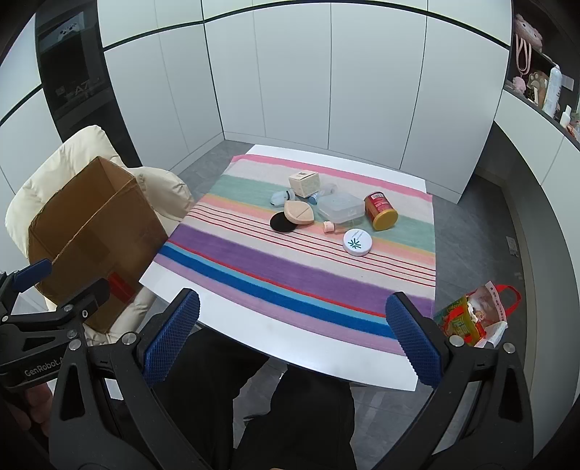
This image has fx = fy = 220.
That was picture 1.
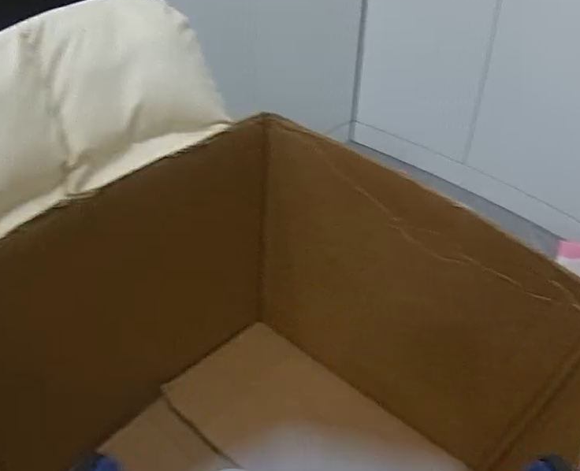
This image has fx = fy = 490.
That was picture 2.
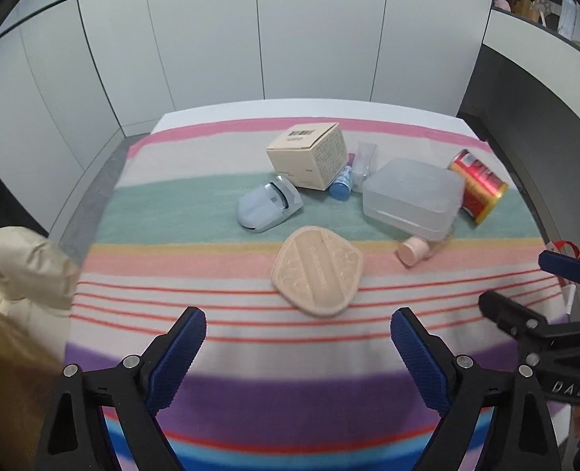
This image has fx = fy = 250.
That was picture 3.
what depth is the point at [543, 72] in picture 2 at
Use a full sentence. The point at [543, 72] in picture 2 appears at a camera distance of 1.129 meters.
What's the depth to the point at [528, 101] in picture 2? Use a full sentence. Along the camera's viewing axis, the point at [528, 101] in picture 2 is 1.199 meters out.
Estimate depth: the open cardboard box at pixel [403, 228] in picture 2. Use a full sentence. The camera is separated from the open cardboard box at pixel [403, 228] in picture 2 by 0.307 meters.
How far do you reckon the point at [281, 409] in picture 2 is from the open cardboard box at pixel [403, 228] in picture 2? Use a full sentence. Measured point to point, the point at [281, 409] in picture 2 and the open cardboard box at pixel [403, 228] in picture 2 are 0.190 meters apart.
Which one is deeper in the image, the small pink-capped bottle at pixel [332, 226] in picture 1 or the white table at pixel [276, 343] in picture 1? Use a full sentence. Measured from the camera, the farther of the white table at pixel [276, 343] in picture 1 and the small pink-capped bottle at pixel [332, 226] in picture 1 is the small pink-capped bottle.
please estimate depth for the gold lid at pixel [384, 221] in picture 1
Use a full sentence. From the lens, the gold lid at pixel [384, 221] in picture 1 is about 0.417 meters away.
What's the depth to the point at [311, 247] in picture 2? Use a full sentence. The point at [311, 247] in picture 2 lies at roughly 0.376 meters from the camera.
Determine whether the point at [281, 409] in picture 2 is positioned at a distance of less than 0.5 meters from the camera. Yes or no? Yes.
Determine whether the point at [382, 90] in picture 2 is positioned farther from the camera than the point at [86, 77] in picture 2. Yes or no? Yes.
